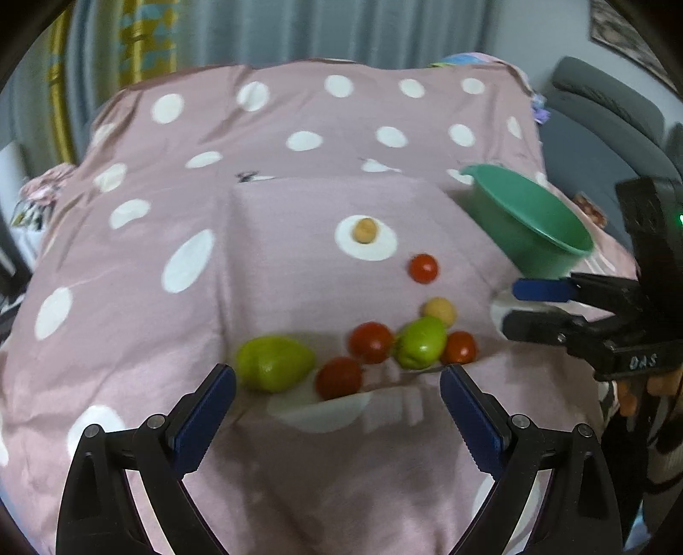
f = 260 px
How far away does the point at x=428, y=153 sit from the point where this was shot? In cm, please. 50.1 centimeters
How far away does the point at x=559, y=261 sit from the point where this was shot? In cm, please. 21.9 centimeters
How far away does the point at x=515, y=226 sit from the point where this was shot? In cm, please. 22.8 centimeters
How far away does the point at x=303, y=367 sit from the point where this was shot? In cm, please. 15.7 centimeters
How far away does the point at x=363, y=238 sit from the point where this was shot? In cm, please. 27.0 centimeters
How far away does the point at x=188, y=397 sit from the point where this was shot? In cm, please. 7.7 centimeters
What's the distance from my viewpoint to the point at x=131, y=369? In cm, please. 14.6 centimeters
